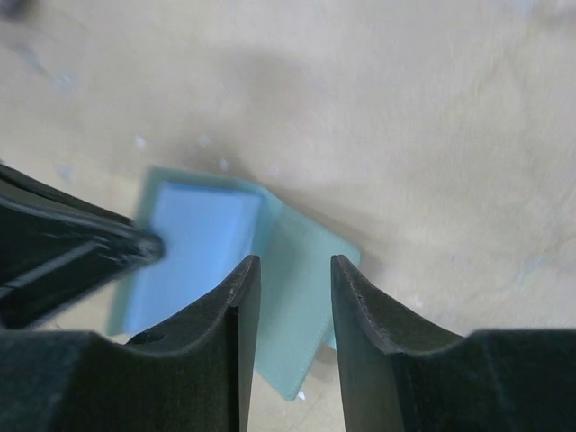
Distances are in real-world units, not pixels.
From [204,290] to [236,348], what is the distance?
14.3cm

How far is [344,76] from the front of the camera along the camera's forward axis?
21.9 cm

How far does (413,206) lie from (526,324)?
0.086 metres

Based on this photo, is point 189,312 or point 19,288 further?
point 19,288

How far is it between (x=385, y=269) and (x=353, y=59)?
0.120 m

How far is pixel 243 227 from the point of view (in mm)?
230

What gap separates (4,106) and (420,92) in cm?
33.7

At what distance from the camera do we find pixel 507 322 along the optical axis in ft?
0.671

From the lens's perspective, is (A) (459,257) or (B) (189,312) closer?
(B) (189,312)

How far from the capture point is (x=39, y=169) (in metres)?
0.330

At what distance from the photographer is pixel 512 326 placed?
0.204 metres

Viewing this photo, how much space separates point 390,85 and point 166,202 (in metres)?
0.134

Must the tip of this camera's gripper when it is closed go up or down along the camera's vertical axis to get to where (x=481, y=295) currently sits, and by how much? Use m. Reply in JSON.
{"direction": "down", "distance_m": 0.026}

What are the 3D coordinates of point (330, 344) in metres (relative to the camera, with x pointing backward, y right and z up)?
(-0.233, 0.026, -0.077)

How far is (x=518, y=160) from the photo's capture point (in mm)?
191

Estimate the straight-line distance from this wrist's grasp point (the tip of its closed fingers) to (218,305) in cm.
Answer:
5.9

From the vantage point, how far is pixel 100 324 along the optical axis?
0.332 metres

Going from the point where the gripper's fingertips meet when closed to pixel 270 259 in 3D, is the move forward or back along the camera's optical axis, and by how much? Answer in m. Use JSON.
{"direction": "forward", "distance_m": 0.079}

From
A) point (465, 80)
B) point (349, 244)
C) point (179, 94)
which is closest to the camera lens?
point (465, 80)

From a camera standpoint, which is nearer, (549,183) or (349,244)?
(549,183)

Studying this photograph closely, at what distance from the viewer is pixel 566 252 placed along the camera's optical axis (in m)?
0.189

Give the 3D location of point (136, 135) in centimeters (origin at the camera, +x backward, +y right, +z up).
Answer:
(-28.4, -10.9, 5.8)

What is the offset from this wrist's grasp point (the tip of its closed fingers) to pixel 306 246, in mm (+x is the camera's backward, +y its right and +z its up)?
(-70, 8, 1)

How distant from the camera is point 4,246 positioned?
163mm

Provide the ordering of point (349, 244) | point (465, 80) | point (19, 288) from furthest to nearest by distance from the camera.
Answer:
point (349, 244)
point (465, 80)
point (19, 288)

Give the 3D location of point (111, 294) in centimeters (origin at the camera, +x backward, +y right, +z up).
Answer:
(-32.1, -14.4, -6.5)
